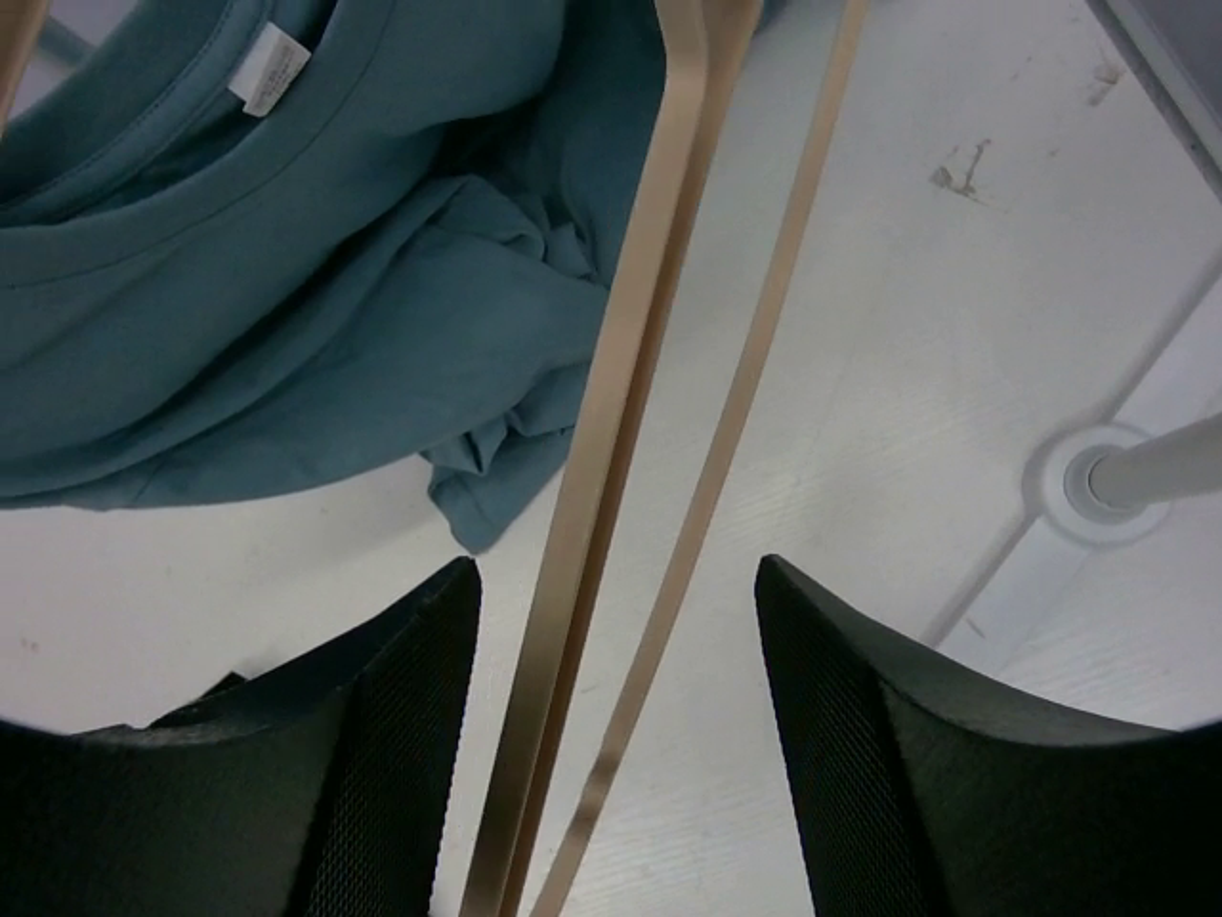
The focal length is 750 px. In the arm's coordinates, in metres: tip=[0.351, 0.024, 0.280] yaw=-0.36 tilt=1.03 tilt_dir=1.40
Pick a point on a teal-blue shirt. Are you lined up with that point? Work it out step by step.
Teal-blue shirt: at (287, 287)
Spot straight below the gripper: (619, 560)
Offset right in the image: about -0.195 m
Offset up in the image: about 0.123 m
Image right, in the arm's axes = (cos(yaw), sin(yaw)) = (cos(-0.36), sin(-0.36)) = (0.936, -0.352)
Image up, in the arm's axes = (-sin(yaw), cos(yaw)) = (0.352, 0.936)
Move = offset right * image right + offset up * image up = -0.195 * (0.936, -0.352) + 0.123 * (0.352, 0.936) = (-0.139, 0.184) m
Goal = tip + move = (0.351, 0.024) + (-0.139, 0.184) = (0.212, 0.208) m
Distance to move = sqrt((-0.139)^2 + 0.184^2) = 0.231 m
Lined up (within 0.02 m)? 0.231 >= 0.02, so no
